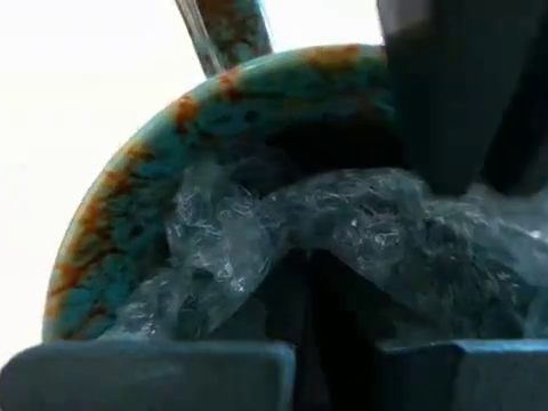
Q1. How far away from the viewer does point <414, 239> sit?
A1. Looks like 3.9 inches.

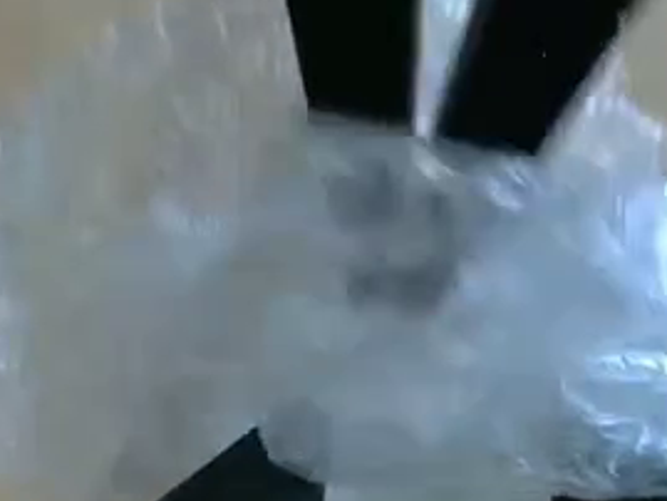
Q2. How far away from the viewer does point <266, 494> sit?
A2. Looks like 2.9 inches.

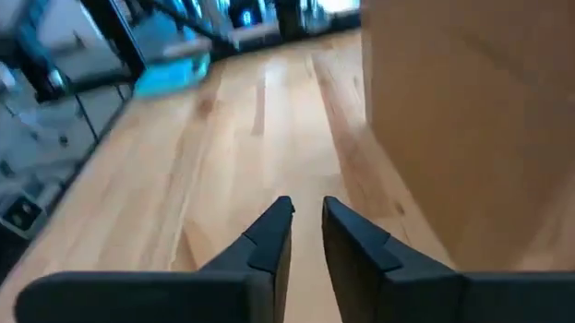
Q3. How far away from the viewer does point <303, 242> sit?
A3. Looks like 10.8 inches.

